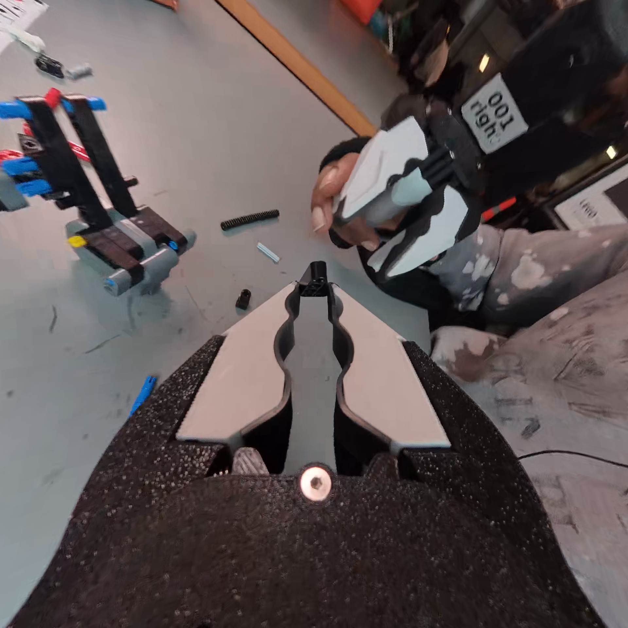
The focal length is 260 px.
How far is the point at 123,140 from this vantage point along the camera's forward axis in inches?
8.31

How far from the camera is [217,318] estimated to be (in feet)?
0.608

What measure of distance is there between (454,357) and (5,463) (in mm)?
364

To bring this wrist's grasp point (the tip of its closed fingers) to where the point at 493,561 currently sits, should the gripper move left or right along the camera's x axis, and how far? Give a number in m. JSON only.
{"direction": "right", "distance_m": 0.029}

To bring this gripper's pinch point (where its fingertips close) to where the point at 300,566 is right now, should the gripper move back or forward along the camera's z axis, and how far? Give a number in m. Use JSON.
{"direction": "back", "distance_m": 0.111}

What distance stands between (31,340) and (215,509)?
141mm

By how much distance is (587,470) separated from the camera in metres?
0.175

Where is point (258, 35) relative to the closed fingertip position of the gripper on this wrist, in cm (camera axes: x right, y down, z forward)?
(-10.2, -49.6, 33.0)

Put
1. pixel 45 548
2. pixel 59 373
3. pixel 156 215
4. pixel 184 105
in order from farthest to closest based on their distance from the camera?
1. pixel 184 105
2. pixel 156 215
3. pixel 59 373
4. pixel 45 548

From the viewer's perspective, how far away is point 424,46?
108.13 inches

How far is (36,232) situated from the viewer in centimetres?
14.7

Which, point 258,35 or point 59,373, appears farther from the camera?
point 258,35

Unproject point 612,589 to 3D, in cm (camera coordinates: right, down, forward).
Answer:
(16.3, 15.0, 14.3)

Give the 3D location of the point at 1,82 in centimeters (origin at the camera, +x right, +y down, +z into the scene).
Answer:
(-21.0, -15.5, 17.7)

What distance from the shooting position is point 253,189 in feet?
0.908

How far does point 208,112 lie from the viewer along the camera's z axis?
0.296m

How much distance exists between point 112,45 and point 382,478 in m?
0.417

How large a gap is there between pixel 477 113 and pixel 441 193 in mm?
80

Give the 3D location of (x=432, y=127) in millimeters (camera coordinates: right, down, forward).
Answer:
(77, -122, 172)

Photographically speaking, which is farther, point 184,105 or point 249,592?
point 184,105

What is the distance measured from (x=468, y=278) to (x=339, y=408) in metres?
0.344

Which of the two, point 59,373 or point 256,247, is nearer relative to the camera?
point 59,373

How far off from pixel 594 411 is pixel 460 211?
0.172 meters

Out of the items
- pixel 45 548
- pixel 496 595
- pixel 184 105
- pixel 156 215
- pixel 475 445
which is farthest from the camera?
pixel 184 105

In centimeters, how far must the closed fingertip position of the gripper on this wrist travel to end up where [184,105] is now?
27.5

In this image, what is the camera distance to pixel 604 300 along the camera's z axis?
0.769ft

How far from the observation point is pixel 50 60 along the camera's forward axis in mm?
197
